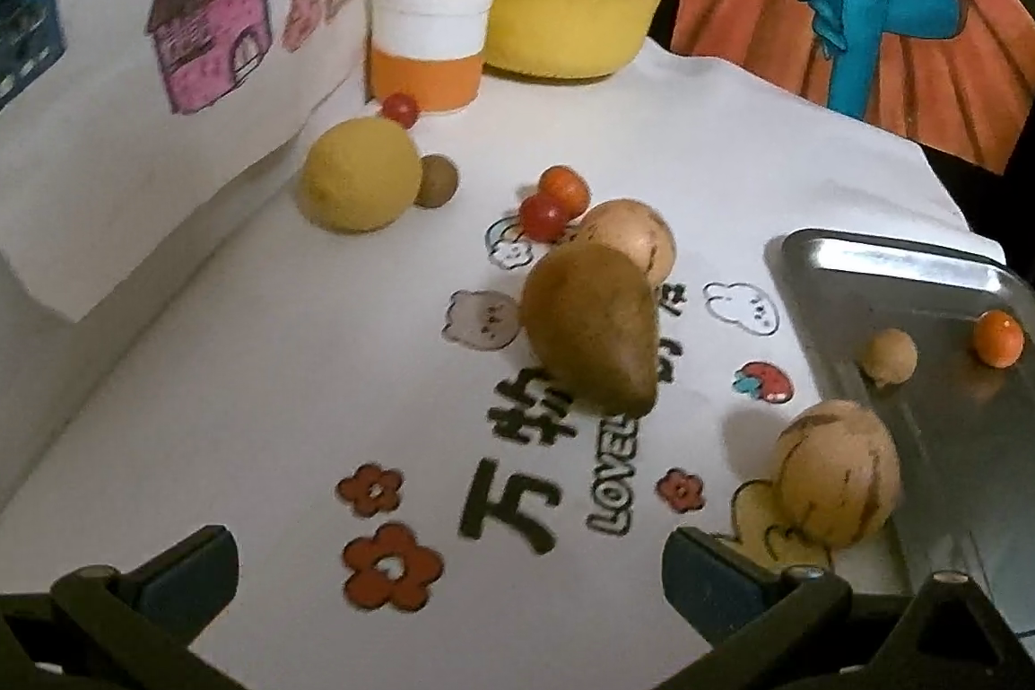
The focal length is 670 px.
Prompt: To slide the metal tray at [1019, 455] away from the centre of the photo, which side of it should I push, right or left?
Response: Left

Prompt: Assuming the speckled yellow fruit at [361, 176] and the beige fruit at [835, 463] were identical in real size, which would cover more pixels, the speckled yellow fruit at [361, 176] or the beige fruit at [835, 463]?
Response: The beige fruit

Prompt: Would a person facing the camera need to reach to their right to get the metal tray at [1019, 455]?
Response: No

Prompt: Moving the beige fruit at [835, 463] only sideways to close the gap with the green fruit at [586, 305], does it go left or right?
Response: Left

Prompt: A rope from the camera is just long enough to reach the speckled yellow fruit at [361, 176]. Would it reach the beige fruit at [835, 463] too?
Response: Yes

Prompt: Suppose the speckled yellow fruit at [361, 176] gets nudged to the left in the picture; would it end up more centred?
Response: No

